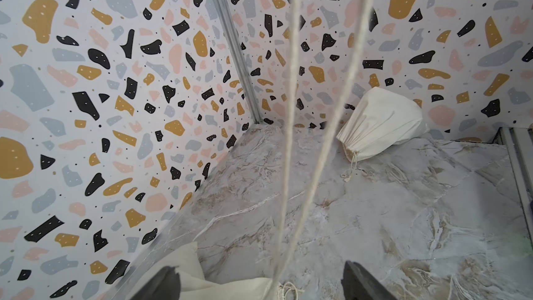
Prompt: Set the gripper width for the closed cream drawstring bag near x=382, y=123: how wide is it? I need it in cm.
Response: 14.4 cm

